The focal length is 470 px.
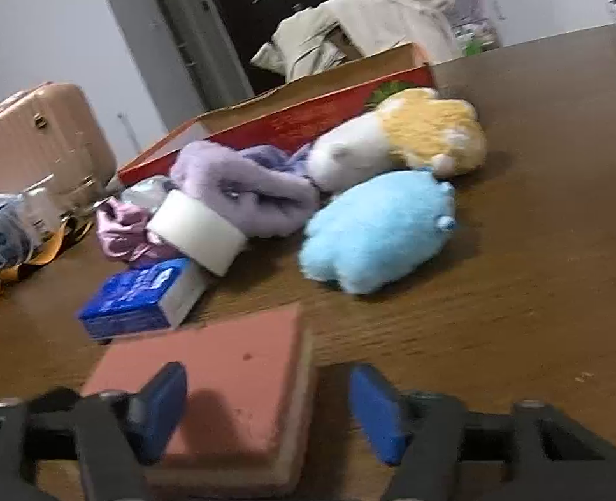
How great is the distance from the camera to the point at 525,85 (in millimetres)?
468

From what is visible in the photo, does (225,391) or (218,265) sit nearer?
(225,391)

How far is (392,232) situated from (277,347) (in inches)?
3.72

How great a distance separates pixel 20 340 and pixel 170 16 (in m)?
3.950

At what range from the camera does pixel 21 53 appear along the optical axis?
2650 mm

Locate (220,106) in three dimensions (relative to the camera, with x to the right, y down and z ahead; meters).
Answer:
(-0.785, -1.316, 4.128)

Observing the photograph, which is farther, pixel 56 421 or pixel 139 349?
pixel 139 349

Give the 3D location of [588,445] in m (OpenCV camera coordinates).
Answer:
(0.052, 0.035, 0.070)

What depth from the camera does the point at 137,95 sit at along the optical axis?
279.0cm

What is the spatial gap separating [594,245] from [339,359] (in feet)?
0.444

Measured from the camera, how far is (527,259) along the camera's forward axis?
0.699ft

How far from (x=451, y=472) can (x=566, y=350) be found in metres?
0.116

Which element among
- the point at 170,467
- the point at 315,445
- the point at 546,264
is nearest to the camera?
the point at 170,467

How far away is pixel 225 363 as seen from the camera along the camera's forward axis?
15.7 centimetres

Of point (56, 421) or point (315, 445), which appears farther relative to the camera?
point (315, 445)

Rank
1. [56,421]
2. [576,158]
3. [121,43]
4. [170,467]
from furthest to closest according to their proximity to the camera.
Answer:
1. [121,43]
2. [576,158]
3. [170,467]
4. [56,421]

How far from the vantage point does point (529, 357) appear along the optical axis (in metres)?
0.162

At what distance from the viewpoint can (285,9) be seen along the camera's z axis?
14.518ft

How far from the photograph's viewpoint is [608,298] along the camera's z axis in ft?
0.551

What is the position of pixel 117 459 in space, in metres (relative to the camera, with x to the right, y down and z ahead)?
(-0.031, 0.034, 0.068)

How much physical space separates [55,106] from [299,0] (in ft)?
14.216

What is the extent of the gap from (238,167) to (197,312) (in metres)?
0.096

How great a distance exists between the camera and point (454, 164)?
29.9 centimetres
